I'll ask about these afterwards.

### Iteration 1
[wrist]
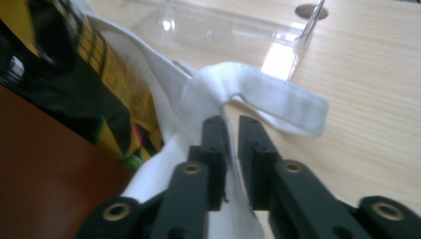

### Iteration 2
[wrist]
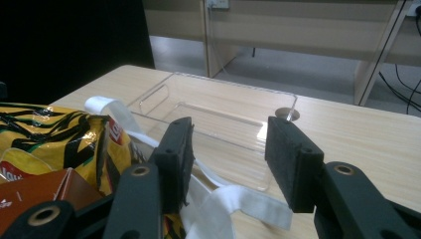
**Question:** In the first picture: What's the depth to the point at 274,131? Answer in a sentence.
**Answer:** Relative to the camera, the point at 274,131 sits at a depth of 21.4cm.

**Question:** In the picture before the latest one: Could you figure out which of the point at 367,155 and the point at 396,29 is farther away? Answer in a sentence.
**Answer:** Measured from the camera, the farther of the point at 367,155 and the point at 396,29 is the point at 396,29.

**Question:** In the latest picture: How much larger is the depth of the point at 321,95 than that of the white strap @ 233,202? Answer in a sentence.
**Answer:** The point at 321,95 sits deeper in the scene than the white strap @ 233,202, by 139.9cm.

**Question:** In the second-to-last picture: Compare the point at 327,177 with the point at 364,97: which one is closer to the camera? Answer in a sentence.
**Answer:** Of the point at 327,177 and the point at 364,97, the camera is closer to the point at 327,177.

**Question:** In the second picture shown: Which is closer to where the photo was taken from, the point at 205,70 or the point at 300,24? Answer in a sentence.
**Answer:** Comparing how far the point at 205,70 and the point at 300,24 are from the camera, the nearer is the point at 300,24.

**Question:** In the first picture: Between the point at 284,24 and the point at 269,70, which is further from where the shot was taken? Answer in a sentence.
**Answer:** Of the point at 269,70 and the point at 284,24, the camera is farther from the point at 284,24.

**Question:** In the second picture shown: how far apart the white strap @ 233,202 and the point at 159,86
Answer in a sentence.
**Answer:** The distance from the white strap @ 233,202 to the point at 159,86 is 30.2cm.

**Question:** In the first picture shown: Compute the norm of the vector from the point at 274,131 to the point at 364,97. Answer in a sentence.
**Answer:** A straight line from the point at 274,131 to the point at 364,97 would be 11.1cm long.

